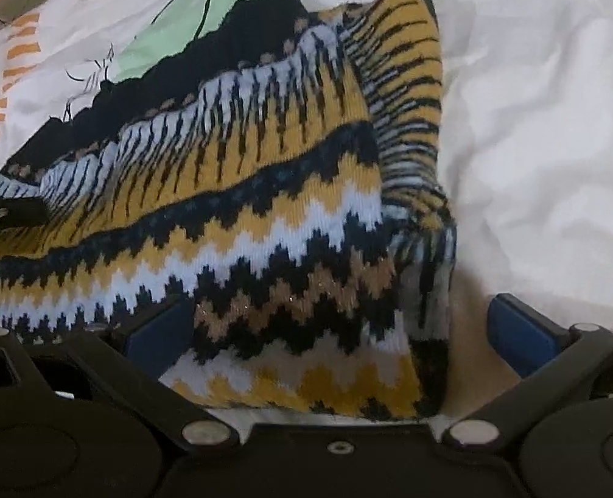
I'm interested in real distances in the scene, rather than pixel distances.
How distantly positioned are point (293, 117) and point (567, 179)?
116 millimetres

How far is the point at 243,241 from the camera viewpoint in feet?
0.563

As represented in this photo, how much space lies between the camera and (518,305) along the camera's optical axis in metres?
0.105

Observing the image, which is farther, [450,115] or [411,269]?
[450,115]

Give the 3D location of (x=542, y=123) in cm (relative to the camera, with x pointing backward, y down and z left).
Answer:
(-15.2, -4.7, -9.0)

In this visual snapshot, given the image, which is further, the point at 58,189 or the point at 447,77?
the point at 58,189

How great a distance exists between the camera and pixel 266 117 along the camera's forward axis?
20.1cm

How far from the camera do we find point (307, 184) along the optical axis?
16.6 centimetres

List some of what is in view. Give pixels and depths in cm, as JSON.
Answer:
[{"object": "white leaf-printed bedsheet", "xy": [581, 70], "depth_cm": 14.8}]

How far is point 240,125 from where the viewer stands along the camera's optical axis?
0.210 m

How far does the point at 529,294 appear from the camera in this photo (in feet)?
0.425

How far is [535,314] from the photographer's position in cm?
10.0

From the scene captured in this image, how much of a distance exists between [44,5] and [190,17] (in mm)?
393

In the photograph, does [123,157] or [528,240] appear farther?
[123,157]

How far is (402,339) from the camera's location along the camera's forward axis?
12.5cm

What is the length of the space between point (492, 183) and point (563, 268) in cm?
4.3

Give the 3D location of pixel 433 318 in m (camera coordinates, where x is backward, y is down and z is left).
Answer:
(-0.137, 0.022, -0.039)
